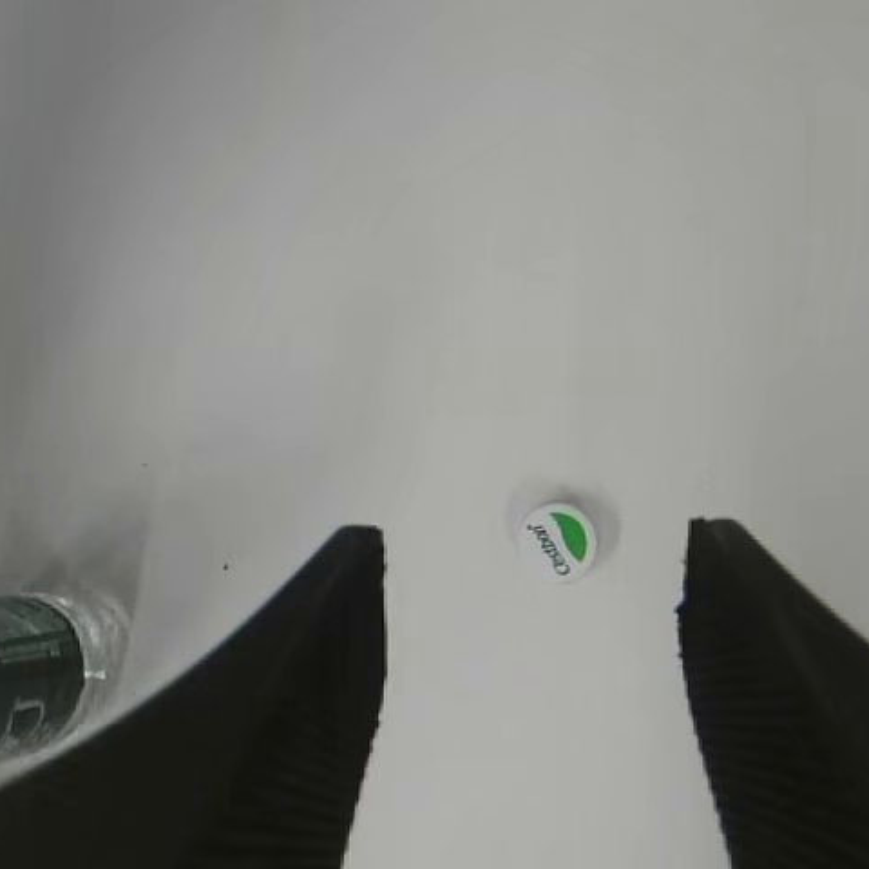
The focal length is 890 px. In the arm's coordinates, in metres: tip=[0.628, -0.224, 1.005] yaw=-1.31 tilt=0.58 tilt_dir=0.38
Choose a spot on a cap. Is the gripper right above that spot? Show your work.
Cap: at (558, 536)
Where the gripper would land: (571, 550)
Error right in the picture ~ -0.005 m
Error up in the picture ~ 0.005 m
Picture right, in the arm's axes = (cos(yaw), sin(yaw)) = (cos(-1.31), sin(-1.31)) = (0.258, -0.966)
Picture up, in the arm's axes = (-sin(yaw), cos(yaw)) = (0.966, 0.258)
Move = error right * picture right + error up * picture up = -0.005 * (0.258, -0.966) + 0.005 * (0.966, 0.258) = (0.004, 0.006) m
Goal = tip + move = (0.628, -0.224) + (0.004, 0.006) = (0.632, -0.218) m
Length of the move = sqrt(0.004**2 + 0.006**2) = 0.007 m
Lined up (within 0.02 m)? 0.007 < 0.02, so yes
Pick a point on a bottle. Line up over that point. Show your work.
Bottle: at (26, 672)
Where the gripper would land: (571, 550)
Error right in the picture ~ -0.178 m
Error up in the picture ~ -0.036 m
Picture right, in the arm's axes = (cos(yaw), sin(yaw)) = (cos(-1.31), sin(-1.31)) = (0.258, -0.966)
Picture up, in the arm's axes = (-sin(yaw), cos(yaw)) = (0.966, 0.258)
Move = error right * picture right + error up * picture up = -0.178 * (0.258, -0.966) + (-0.036) * (0.966, 0.258) = (-0.081, 0.163) m
Goal = tip + move = (0.628, -0.224) + (-0.081, 0.163) = (0.547, -0.061) m
Length of the move = sqrt((-0.081)**2 + 0.163**2) = 0.182 m
Lined up before the move (within 0.02 m)? 0.182 >= 0.02, so no
